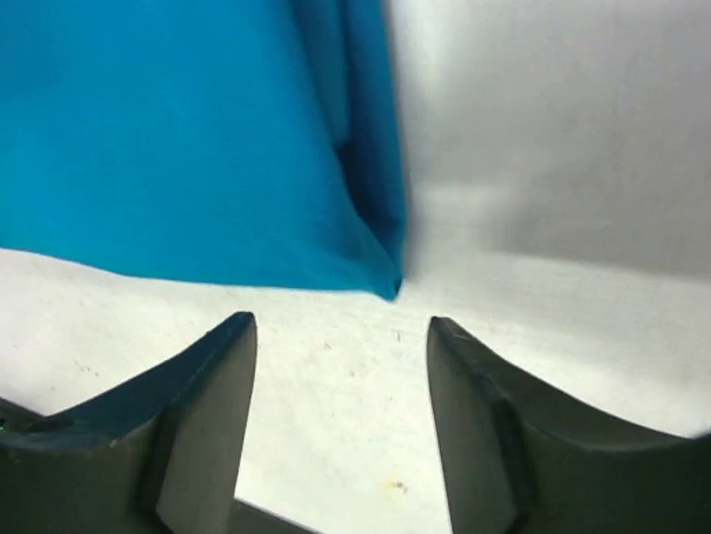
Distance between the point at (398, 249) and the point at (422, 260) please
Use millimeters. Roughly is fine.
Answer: 10 millimetres
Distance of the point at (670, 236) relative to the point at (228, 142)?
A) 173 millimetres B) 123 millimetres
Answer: B) 123 millimetres
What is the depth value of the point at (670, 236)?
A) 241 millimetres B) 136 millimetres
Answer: B) 136 millimetres
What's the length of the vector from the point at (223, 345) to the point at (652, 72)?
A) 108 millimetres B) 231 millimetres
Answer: A) 108 millimetres
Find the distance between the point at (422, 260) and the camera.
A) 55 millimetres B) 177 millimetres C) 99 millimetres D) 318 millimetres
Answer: B) 177 millimetres
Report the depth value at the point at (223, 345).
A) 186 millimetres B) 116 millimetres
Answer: B) 116 millimetres
